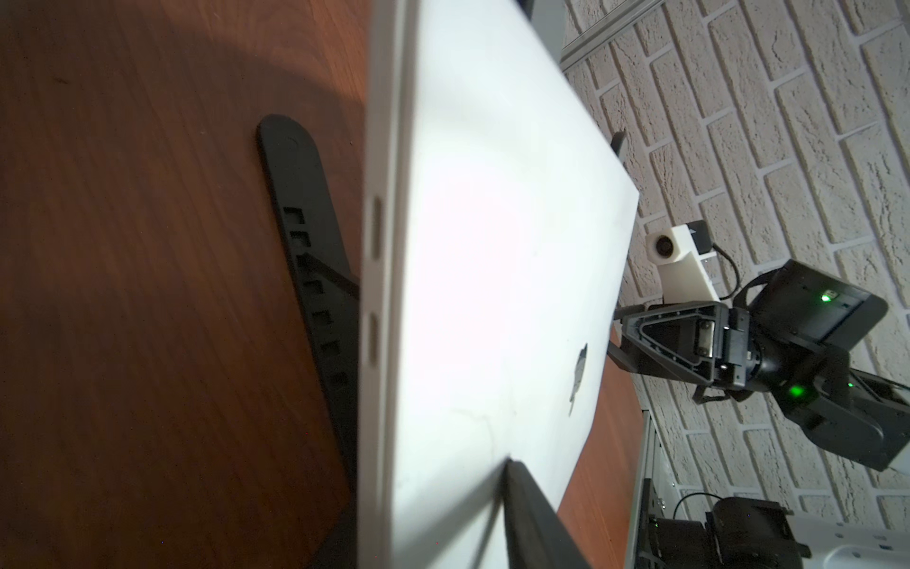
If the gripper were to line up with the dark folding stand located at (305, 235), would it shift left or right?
left

